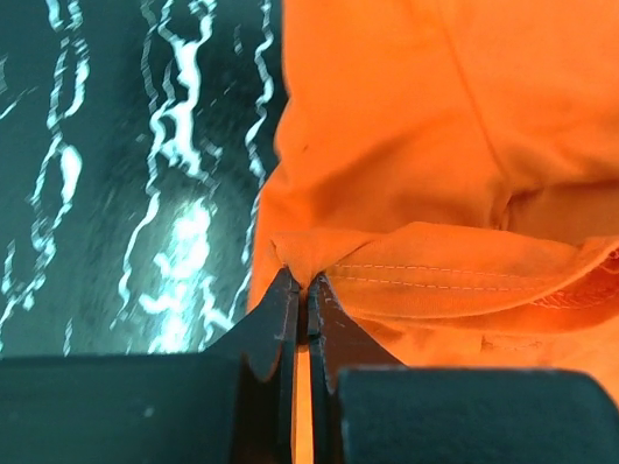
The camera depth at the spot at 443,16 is 19.6 cm.
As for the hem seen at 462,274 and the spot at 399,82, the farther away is the spot at 399,82.
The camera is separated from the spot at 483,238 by 16.9 cm.
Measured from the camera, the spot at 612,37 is 19.5 cm away.
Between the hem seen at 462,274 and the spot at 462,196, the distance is 5.1 cm.
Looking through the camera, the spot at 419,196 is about 20.3 cm away.
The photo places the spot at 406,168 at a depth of 20.4 cm.
